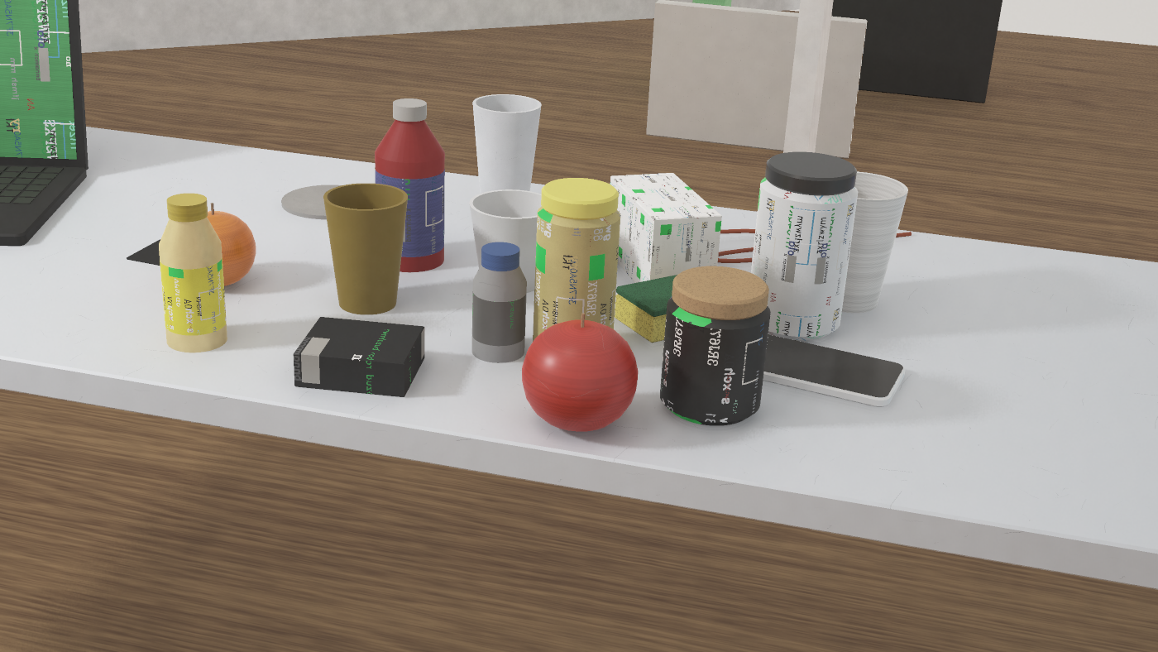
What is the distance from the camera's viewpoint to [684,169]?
359.1cm

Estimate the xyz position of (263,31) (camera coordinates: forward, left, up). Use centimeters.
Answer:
(464.0, 106.1, 98.9)

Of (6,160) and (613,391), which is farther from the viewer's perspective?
(6,160)

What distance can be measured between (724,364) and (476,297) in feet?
0.698

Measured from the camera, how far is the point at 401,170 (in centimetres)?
122.4

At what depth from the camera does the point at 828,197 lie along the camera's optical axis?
3.656 ft

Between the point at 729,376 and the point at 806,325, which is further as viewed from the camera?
the point at 806,325

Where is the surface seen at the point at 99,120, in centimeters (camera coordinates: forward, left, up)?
(374.2, 130.0, 55.7)

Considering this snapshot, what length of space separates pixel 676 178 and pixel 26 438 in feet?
4.358

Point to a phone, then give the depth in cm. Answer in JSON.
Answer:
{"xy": [831, 371], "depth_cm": 109.5}

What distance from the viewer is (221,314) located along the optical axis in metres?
1.096

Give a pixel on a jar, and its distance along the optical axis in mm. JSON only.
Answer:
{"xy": [805, 241], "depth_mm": 1124}

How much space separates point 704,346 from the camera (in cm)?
99.0

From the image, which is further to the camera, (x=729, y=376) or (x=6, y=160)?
(x=6, y=160)

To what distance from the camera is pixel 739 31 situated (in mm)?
3677

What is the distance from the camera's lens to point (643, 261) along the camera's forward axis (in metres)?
1.238

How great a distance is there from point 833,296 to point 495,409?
0.315 m

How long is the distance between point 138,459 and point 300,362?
1.199m

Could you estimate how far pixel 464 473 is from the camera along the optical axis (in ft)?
7.000
